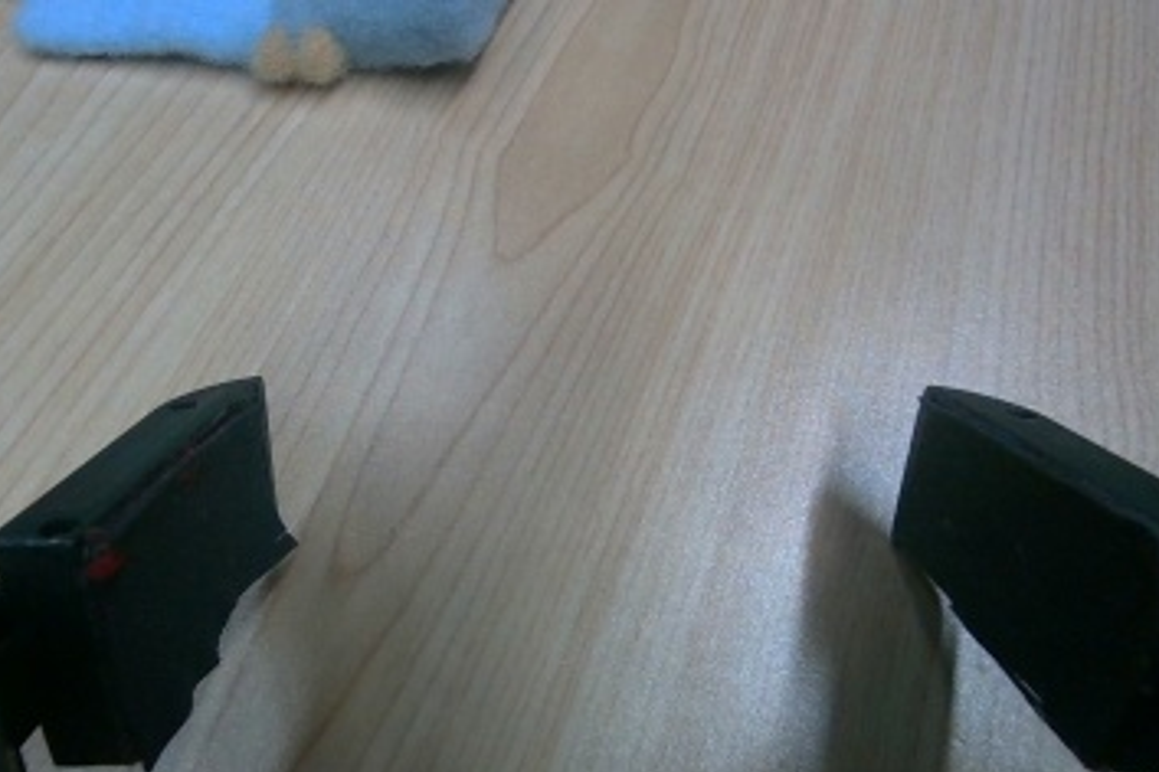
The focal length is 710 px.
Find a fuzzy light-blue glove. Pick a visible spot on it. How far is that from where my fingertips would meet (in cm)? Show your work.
Where the fingertips would meet: at (581, 440), depth ≈ 11.4 cm
Fuzzy light-blue glove: at (293, 40), depth ≈ 14.2 cm
Ahead = object depth − fingertip depth = 14.2 − 11.4 = 2.8 cm
Right of the fingertips ≈ -5.5 cm
Down from the fingertips ≈ -7.8 cm
Total distance = √(ahead² + right² + down²) = √(2.8² + (-5.5)² + (-7.8)²) = 9.9 cm
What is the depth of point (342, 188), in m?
0.13
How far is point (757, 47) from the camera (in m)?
0.15
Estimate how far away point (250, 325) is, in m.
0.12
